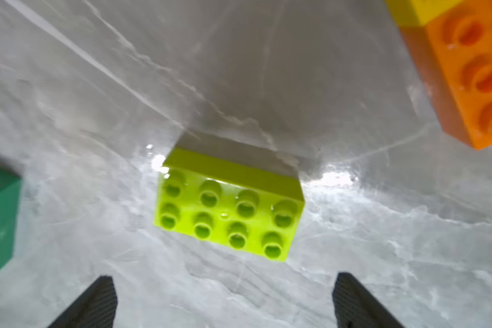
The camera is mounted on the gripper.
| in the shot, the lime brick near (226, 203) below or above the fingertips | above |
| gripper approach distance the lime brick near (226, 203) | 2.9 centimetres |
